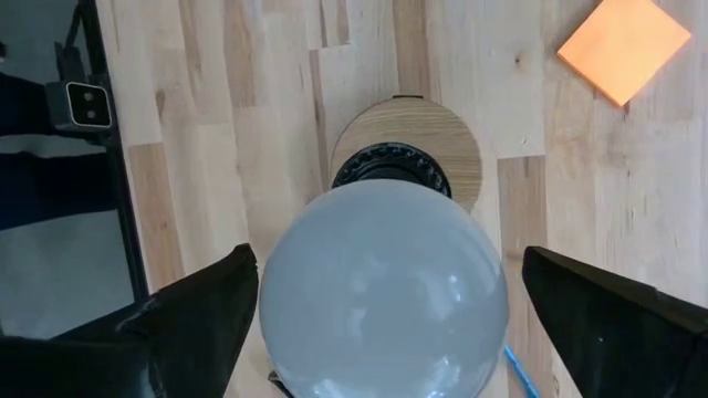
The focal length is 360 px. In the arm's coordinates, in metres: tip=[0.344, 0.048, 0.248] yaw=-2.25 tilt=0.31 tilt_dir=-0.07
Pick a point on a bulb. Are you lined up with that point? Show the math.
Bulb: at (381, 293)
Going straight down, the gripper lands at: (395, 261)
Offset right in the picture ≈ -0.001 m
Offset up in the picture ≈ 0.001 m
Picture right, in the arm's axes = (cos(yaw), sin(yaw)) = (cos(-2.25), sin(-2.25)) = (-0.628, -0.778)
Picture up, in the arm's axes = (-sin(yaw), cos(yaw)) = (0.778, -0.628)
Move = offset right × picture right + offset up × picture up = -0.001 × (-0.628, -0.778) + 0.001 × (0.778, -0.628) = (0.001, 0.000) m
Goal = tip + move = (0.344, 0.048) + (0.001, 0.000) = (0.345, 0.048) m
Length of the move = √(0.001² + 0.000²) = 0.001 m
Lined up (within 0.02 m)? 0.001 < 0.02, so yes
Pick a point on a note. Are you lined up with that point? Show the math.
Note: at (625, 44)
Going straight down, the gripper lands at: (395, 261)
Offset right in the picture ≈ 0.176 m
Offset up in the picture ≈ 0.132 m
Picture right, in the arm's axes = (cos(yaw), sin(yaw)) = (cos(-2.25), sin(-2.25)) = (-0.628, -0.778)
Picture up, in the arm's axes = (-sin(yaw), cos(yaw)) = (0.778, -0.628)
Move = offset right × picture right + offset up × picture up = 0.176 × (-0.628, -0.778) + 0.132 × (0.778, -0.628) = (-0.008, -0.220) m
Goal = tip + move = (0.344, 0.048) + (-0.008, -0.220) = (0.336, -0.172) m
Length of the move = √((-0.008)² + (-0.220)²) = 0.220 m
Lined up (within 0.02 m)? 0.220 ≥ 0.02, so no
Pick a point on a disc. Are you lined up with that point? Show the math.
Disc: at (454, 139)
Going straight down, the gripper lands at: (395, 261)
Offset right in the picture ≈ 0.032 m
Offset up in the picture ≈ 0.050 m
Picture right, in the arm's axes = (cos(yaw), sin(yaw)) = (cos(-2.25), sin(-2.25)) = (-0.628, -0.778)
Picture up, in the arm's axes = (-sin(yaw), cos(yaw)) = (0.778, -0.628)
Move = offset right × picture right + offset up × picture up = 0.032 × (-0.628, -0.778) + 0.050 × (0.778, -0.628) = (0.019, -0.056) m
Goal = tip + move = (0.344, 0.048) + (0.019, -0.056) = (0.363, -0.008) m
Length of the move = √(0.019² + (-0.056)²) = 0.059 m
Lined up (within 0.02 m)? 0.059 ≥ 0.02, so no
